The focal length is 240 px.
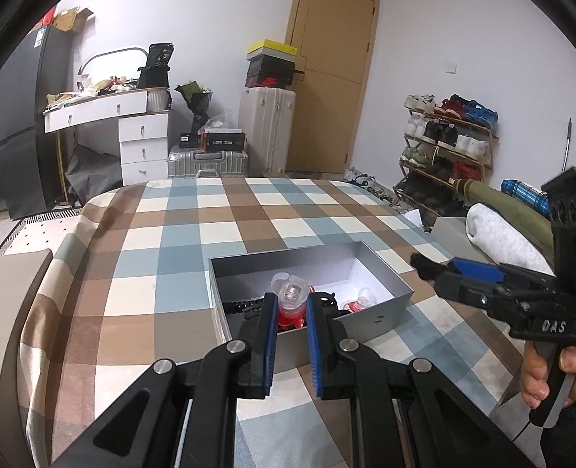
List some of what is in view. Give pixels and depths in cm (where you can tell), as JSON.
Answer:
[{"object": "open grey rectangular cardboard box", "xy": [388, 307], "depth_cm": 19.8}, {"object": "small red-and-clear plastic hair clip", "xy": [290, 301]}]

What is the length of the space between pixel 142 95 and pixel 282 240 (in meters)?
1.376

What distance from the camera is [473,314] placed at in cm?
27.1

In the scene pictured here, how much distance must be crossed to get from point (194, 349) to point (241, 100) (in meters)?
1.856

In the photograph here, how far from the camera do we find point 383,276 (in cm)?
24.9

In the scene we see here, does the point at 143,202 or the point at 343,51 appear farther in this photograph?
the point at 343,51

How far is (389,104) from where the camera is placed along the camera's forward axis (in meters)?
1.780

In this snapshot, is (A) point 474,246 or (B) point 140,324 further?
(A) point 474,246

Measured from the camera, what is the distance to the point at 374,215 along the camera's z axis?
529 mm

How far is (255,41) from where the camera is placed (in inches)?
56.35

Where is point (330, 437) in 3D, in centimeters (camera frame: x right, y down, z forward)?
(3.3, 15.8, 13.3)

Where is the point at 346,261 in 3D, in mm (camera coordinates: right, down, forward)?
(70, 32, 278)

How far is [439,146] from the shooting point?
1.161m

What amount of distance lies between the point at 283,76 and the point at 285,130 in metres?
0.418

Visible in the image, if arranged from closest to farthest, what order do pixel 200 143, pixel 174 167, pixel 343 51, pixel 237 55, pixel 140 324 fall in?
pixel 140 324 < pixel 174 167 < pixel 200 143 < pixel 237 55 < pixel 343 51

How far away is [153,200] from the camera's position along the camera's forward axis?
432mm

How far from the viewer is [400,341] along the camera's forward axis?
0.743 ft

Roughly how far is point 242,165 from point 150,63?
3.050 feet
